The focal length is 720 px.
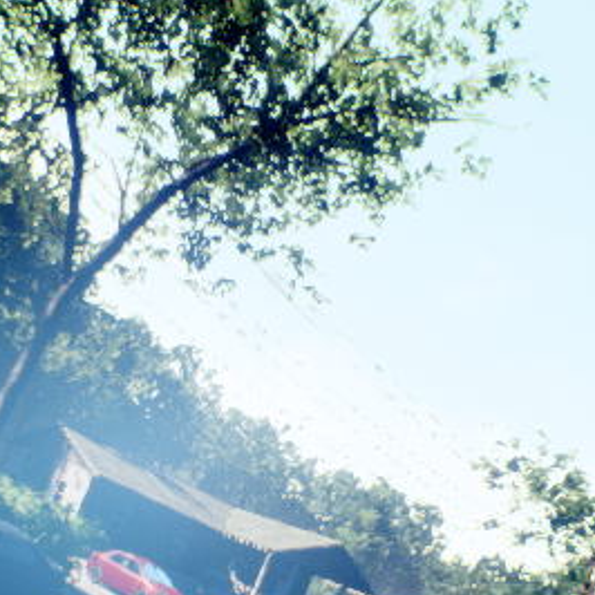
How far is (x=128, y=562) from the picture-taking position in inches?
1007

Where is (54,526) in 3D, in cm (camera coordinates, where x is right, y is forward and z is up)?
(-699, 1913, -661)

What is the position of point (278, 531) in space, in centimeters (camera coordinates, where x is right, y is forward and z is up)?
(-122, 4425, -1517)

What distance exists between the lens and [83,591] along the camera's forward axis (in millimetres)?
22081

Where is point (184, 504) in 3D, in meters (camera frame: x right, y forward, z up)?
(-6.92, 41.82, -12.77)

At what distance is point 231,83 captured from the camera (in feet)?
72.2

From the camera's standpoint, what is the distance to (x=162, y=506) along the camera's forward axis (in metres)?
40.3

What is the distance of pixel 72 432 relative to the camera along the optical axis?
40.3m

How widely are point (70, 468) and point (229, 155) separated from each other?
23694mm

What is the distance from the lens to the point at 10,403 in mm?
20109

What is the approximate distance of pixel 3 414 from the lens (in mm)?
19973

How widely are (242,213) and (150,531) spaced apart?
789 inches

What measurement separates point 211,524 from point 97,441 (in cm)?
871

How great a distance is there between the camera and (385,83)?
2173 centimetres

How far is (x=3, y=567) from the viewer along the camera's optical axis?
13.5m
